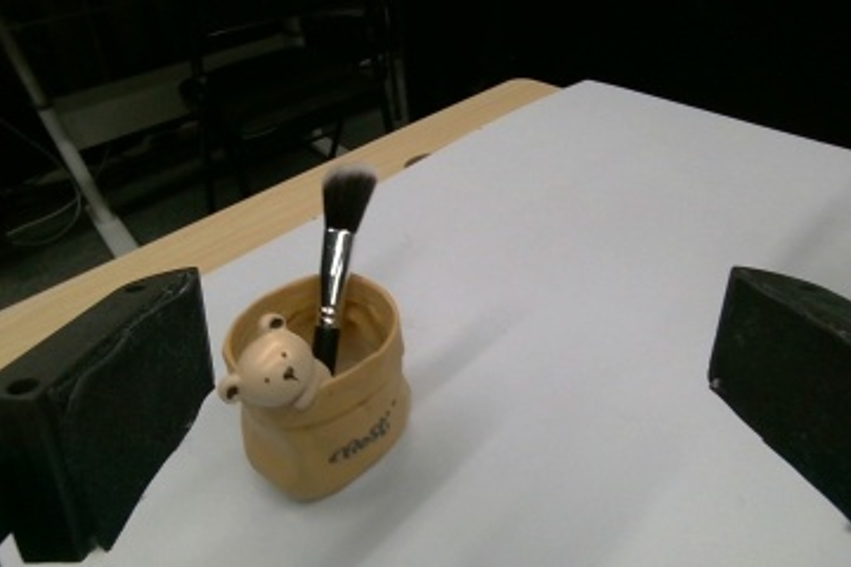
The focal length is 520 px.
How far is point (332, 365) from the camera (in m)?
0.237
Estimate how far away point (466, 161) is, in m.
0.469
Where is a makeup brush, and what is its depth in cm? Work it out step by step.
Location: (351, 180)
Edges: (337, 351), (351, 165)
Apparent span = sqrt((351 - 337)^2 + (351 - 165)^2) = 187 px
True span ≈ 8.7 cm
Depth = focal length * true span / apparent span = 520 * 8.7 / 187 = 24.2 cm
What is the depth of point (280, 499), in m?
0.243
